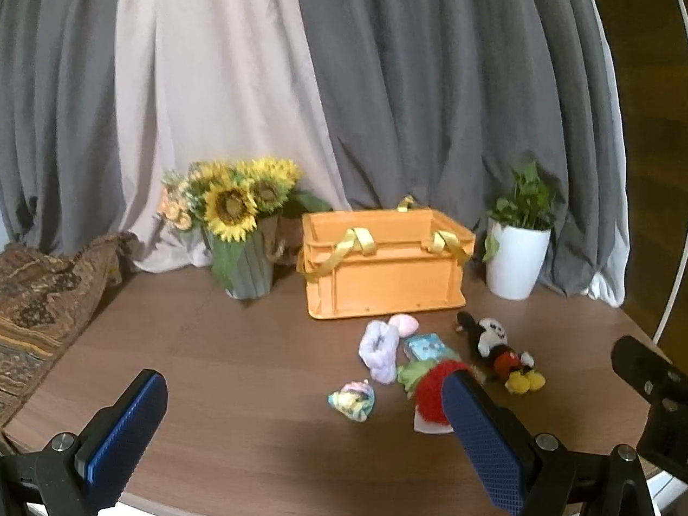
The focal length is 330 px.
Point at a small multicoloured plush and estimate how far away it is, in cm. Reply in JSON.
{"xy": [352, 399], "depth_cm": 36.2}
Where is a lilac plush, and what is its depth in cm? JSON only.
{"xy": [378, 350], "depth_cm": 41.6}
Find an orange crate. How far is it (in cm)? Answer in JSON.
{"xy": [384, 264], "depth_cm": 53.0}
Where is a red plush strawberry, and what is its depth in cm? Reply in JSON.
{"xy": [429, 390], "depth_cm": 34.1}
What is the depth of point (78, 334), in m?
0.544
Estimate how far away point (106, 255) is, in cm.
67.1
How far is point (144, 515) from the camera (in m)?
0.265
